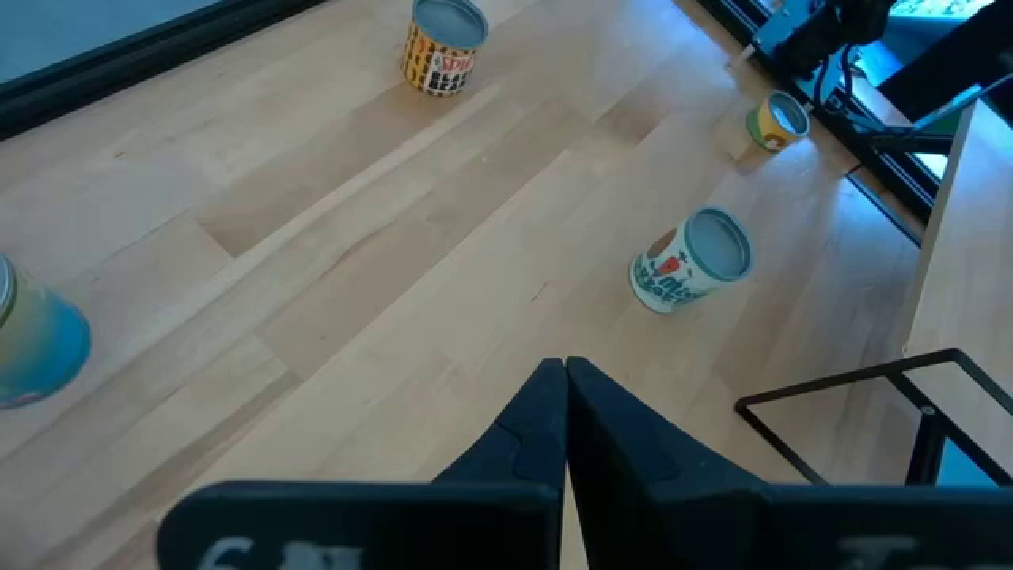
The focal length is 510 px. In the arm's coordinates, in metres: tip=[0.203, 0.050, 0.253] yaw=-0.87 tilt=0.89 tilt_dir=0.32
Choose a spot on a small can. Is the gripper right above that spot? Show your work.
Small can: at (698, 258)
Going straight down, the gripper lands at: (357, 486)
Offset right in the picture ≈ 0.223 m
Offset up in the picture ≈ 0.165 m
Picture right, in the arm's axes = (cos(yaw), sin(yaw)) = (cos(-0.87), sin(-0.87)) = (0.645, -0.764)
Picture up, in the arm's axes = (-sin(yaw), cos(yaw)) = (0.764, 0.645)
Move = offset right × picture right + offset up × picture up = 0.223 × (0.645, -0.764) + 0.165 × (0.764, 0.645) = (0.270, -0.064) m
Goal = tip + move = (0.203, 0.050) + (0.270, -0.064) = (0.473, -0.014) m
Length of the move = √(0.270² + (-0.064)²) = 0.277 m
Lined up (within 0.02 m)? 0.277 ≥ 0.02, so no
